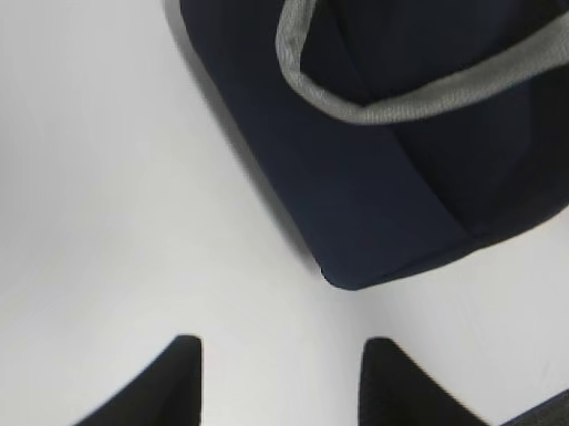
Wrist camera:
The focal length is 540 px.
[request] Which way must you shift to be aligned with the grey strap handle at (511, 66): left or right? Reply in plain English.
[reply] Relative to the gripper, the grey strap handle at (511, 66) is on the right.
[request] How far forward along the approach axis does the grey strap handle at (511, 66) sit relative to the gripper's fingertips, in cm? Reply in plain English.
[reply] Along where the gripper points, the separation between its tips and the grey strap handle at (511, 66) is 10.8cm.
